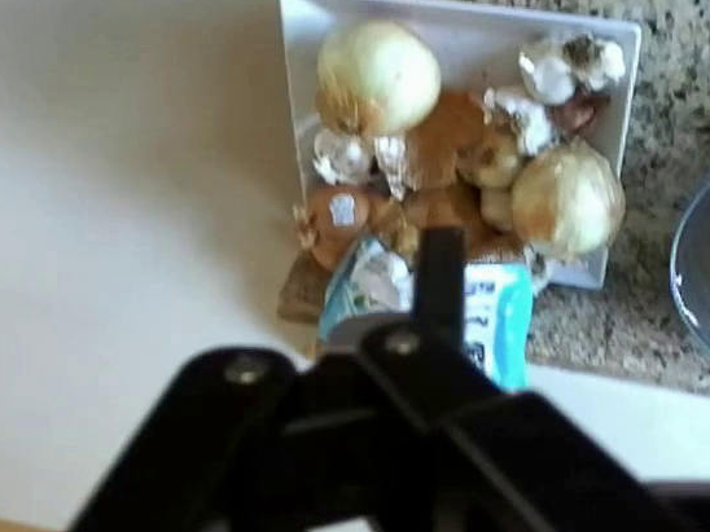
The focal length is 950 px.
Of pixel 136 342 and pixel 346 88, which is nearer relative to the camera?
pixel 346 88

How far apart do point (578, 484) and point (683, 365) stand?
782 mm

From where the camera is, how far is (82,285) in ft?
3.031

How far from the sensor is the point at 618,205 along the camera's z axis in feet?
2.460

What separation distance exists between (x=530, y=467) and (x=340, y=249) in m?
0.741

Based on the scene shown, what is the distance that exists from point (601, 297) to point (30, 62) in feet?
2.368

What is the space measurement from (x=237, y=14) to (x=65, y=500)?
67.0cm

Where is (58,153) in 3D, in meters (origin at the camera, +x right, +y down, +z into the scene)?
(-0.306, -0.120, 1.049)

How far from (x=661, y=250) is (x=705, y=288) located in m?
0.093

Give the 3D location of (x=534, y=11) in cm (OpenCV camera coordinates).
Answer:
(13.6, -19.4, 70.0)

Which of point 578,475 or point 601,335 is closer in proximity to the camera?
point 578,475

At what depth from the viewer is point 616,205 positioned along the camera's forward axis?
2.444ft

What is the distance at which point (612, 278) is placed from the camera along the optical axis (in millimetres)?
869

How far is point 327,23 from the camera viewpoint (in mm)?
739

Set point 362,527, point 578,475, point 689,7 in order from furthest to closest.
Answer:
point 362,527 > point 689,7 > point 578,475

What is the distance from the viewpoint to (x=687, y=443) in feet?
2.572

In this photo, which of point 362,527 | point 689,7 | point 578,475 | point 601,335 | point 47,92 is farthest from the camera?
point 47,92

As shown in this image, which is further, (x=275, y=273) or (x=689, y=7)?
(x=275, y=273)

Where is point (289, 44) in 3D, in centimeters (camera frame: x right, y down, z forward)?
(-5.1, -17.7, 76.1)

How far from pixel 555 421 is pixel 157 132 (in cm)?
101.0

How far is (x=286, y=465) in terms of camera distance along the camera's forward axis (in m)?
0.116

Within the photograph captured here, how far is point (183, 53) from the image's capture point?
1166 mm

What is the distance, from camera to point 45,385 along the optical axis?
2.786 feet
